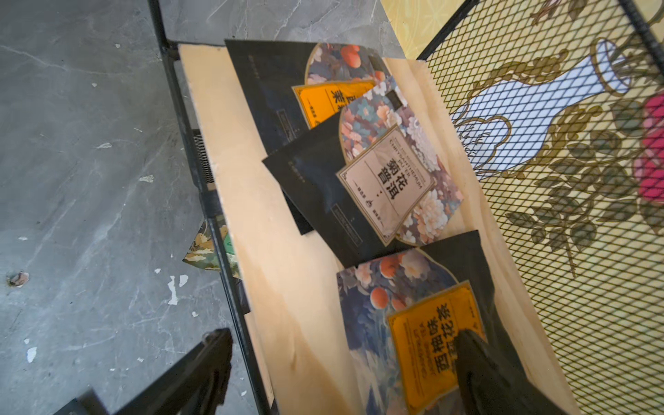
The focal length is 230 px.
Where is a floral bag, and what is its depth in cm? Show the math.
Location: (388, 183)
Endpoints: (327, 119), (412, 246)
Span in the image = sqrt((412 - 327)**2 + (246 - 119)**2) = 153 px
Actual span ~ 6.9 cm
Depth = focal length * actual span / span in the image = 230 * 6.9 / 153 = 10.4 cm
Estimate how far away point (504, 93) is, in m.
0.354
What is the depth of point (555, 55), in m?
0.299
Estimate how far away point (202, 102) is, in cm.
9.2
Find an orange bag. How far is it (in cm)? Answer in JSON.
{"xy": [323, 96], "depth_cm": 11.0}
